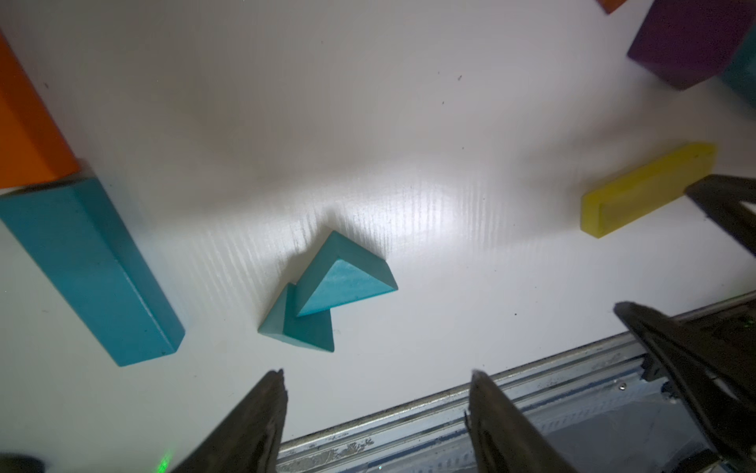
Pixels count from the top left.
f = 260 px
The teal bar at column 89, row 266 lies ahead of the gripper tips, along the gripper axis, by 3.6 cm.
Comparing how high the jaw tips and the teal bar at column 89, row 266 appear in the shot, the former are lower.
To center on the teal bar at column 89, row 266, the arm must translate left.
